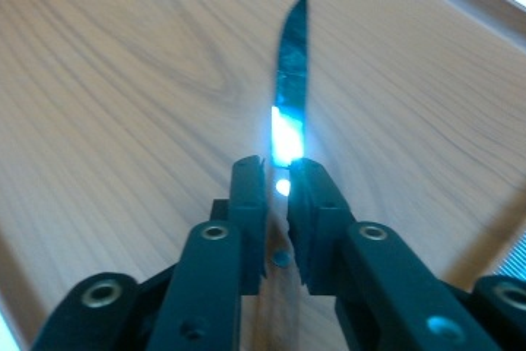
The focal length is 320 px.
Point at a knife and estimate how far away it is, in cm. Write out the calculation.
Pixel: (287, 108)
Endpoints: (276, 83), (305, 84)
Apparent size = sqrt((305 - 276)^2 + (84 - 83)^2) = 29 px
Actual size ≈ 1.4 cm
Depth = focal length * actual size / apparent size = 320 * 1.4 / 29 = 15.4 cm
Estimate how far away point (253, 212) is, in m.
0.08
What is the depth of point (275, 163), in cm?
12.8
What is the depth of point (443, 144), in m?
0.14
